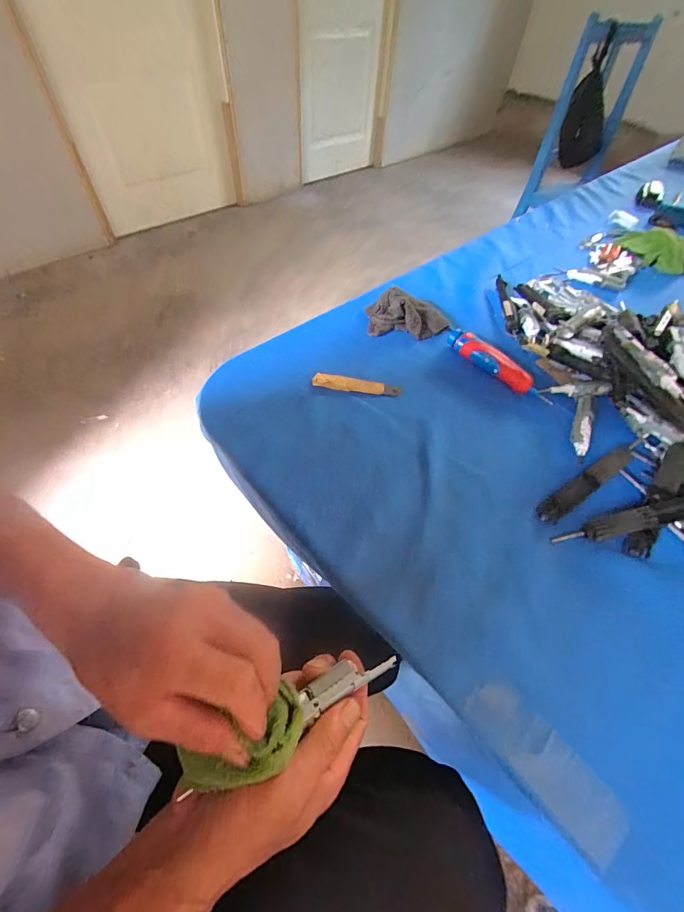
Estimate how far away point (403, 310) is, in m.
0.525
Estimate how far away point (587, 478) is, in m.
0.384
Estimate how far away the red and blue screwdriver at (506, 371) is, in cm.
49.3
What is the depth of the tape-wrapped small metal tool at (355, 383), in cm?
47.9
